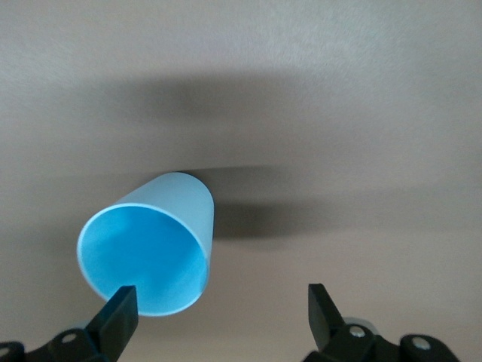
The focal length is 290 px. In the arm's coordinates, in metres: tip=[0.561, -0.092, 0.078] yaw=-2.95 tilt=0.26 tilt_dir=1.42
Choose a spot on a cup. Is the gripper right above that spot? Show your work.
Cup: pixel (150, 250)
Spot straight below the gripper: (237, 220)
Offset right in the image ~ -0.062 m
Offset up in the image ~ -0.007 m
Image right, in the arm's axes = (cos(yaw), sin(yaw)) = (cos(-2.95), sin(-2.95)) = (-0.982, -0.190)
Image up, in the arm's axes = (-sin(yaw), cos(yaw)) = (0.190, -0.982)
Move = offset right * image right + offset up * image up = -0.062 * (-0.982, -0.190) + (-0.007) * (0.190, -0.982) = (0.060, 0.019) m
Goal = tip + move = (0.561, -0.092) + (0.060, 0.019) = (0.621, -0.073) m
Distance to move = sqrt(0.060**2 + 0.019**2) = 0.063 m
Lined up (within 0.02 m)? 0.063 >= 0.02, so no
